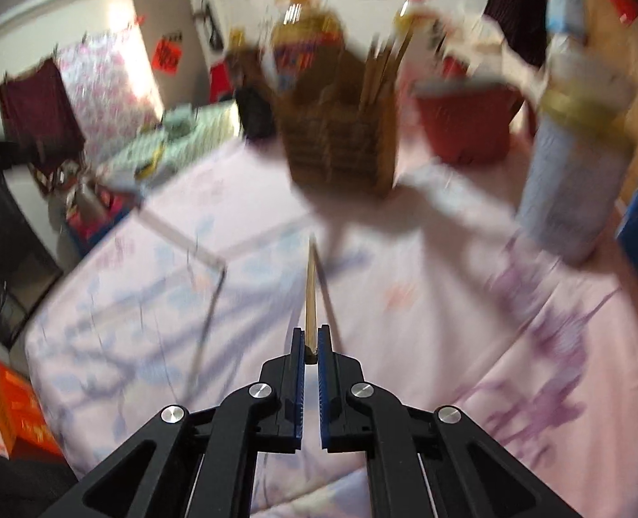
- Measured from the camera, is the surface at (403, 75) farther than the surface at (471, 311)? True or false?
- true
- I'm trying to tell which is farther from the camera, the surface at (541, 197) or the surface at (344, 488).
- the surface at (541, 197)
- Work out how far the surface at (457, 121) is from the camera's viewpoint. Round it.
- approx. 13 inches
